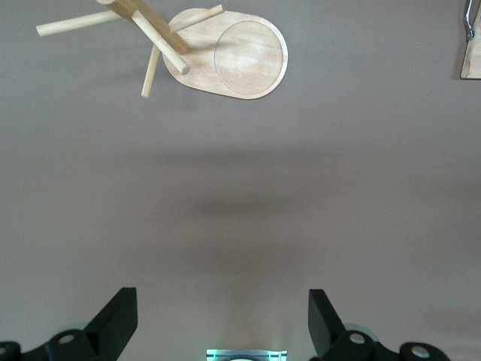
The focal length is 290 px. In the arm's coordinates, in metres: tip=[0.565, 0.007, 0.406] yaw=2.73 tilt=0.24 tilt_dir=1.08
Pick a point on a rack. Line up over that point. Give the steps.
Rack: pixel (226, 56)
Going straight down, the gripper lands at: (240, 148)
Error right in the picture ≈ -0.020 m
Error up in the picture ≈ 0.160 m
Picture right, in the arm's axes = (cos(yaw), sin(yaw)) = (cos(2.73), sin(2.73)) = (-0.916, 0.400)
Picture up, in the arm's axes = (-sin(yaw), cos(yaw)) = (-0.400, -0.916)
Move = error right × picture right + error up × picture up = -0.020 × (-0.916, 0.400) + 0.160 × (-0.400, -0.916) = (-0.046, -0.155) m
Goal = tip + move = (0.565, 0.007) + (-0.046, -0.155) = (0.519, -0.148) m
Length of the move = √((-0.046)² + (-0.155)²) = 0.162 m
Already lined up (within 0.02 m)? 0.162 ≥ 0.02, so no
